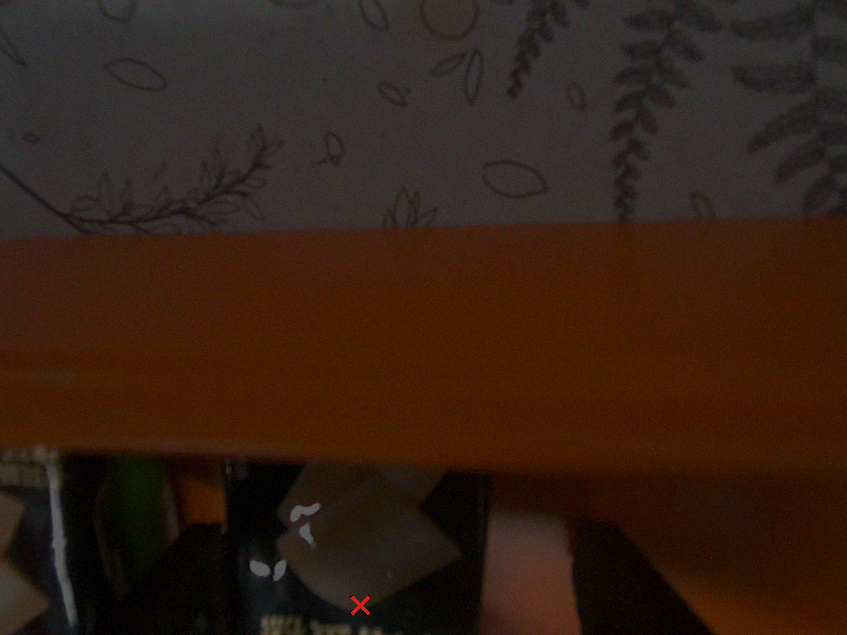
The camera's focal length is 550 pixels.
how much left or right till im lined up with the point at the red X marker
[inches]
0.3 inches to the left.
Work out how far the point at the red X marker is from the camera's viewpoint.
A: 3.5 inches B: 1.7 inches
A
